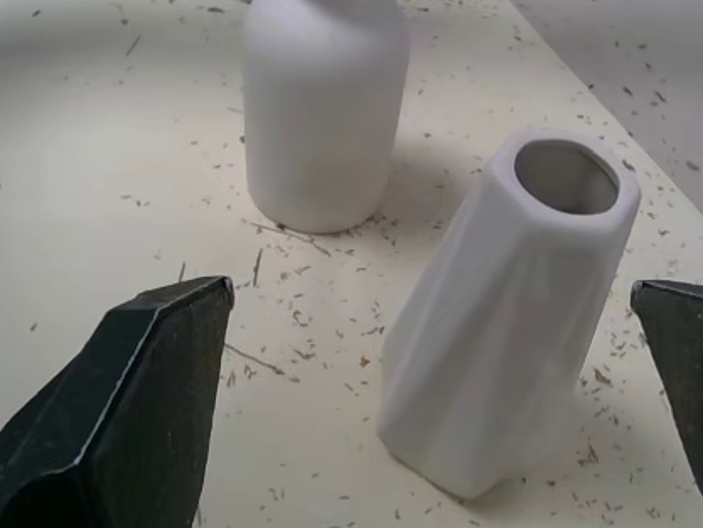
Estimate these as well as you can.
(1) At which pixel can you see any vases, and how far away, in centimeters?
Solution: (498, 316), 18.9 centimetres
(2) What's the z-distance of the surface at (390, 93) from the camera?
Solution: Close to 28.7 centimetres.
